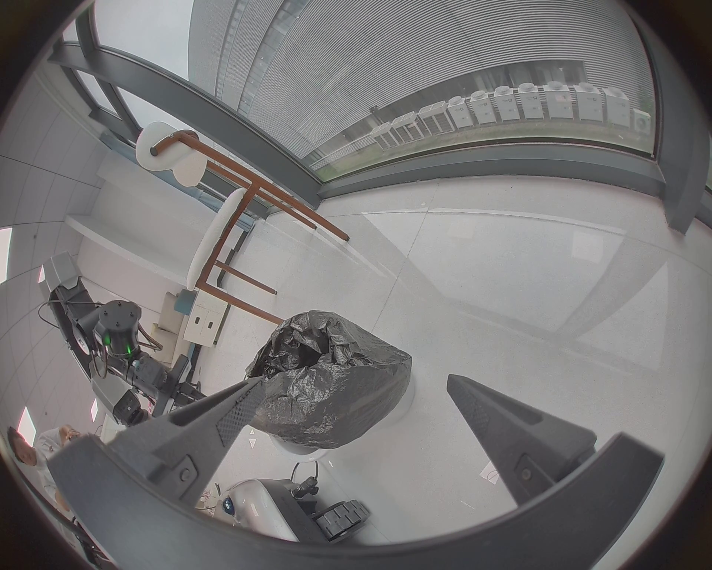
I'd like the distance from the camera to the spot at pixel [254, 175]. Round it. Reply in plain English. 48 cm, roughly.
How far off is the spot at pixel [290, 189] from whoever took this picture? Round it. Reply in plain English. That's 96 cm.
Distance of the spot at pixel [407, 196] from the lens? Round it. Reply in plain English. I'd say 61 cm.
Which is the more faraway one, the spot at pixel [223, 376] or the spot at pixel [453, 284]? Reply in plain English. My answer is the spot at pixel [223, 376].
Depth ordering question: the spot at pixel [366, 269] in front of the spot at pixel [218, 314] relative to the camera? Yep.
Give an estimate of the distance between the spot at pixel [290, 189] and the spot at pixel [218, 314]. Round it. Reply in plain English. 152 cm
